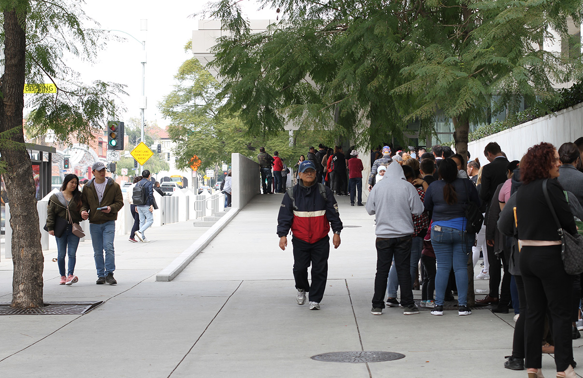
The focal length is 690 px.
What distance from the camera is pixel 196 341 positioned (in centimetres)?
683

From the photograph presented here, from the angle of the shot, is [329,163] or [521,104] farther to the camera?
[329,163]

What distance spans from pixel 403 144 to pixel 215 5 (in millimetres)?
4161

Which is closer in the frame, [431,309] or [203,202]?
[431,309]

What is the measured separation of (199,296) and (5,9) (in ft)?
14.8

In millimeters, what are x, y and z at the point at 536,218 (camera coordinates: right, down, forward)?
(1731, 206, 4864)

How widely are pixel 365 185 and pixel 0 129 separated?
19191 millimetres

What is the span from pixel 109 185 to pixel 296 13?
426 centimetres

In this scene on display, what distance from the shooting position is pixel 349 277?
11.1 m

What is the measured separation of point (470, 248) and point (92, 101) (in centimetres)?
578

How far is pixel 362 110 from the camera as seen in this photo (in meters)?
11.4

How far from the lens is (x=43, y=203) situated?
15772 mm

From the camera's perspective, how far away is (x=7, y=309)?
8.79 metres

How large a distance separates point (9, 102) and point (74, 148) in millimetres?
1855

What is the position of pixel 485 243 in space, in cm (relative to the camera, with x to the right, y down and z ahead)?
(273, 76, 968)

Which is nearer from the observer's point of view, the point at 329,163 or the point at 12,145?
the point at 12,145

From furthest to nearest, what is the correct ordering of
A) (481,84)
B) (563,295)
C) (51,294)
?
1. (51,294)
2. (481,84)
3. (563,295)

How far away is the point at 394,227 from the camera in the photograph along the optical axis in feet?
26.1

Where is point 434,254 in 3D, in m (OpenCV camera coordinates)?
(1.73, 0.79, 8.30)

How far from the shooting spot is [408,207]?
8021 millimetres

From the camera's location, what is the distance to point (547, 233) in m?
4.84

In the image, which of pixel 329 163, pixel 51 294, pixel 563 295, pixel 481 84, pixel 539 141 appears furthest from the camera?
pixel 329 163

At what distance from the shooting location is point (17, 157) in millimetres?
8726
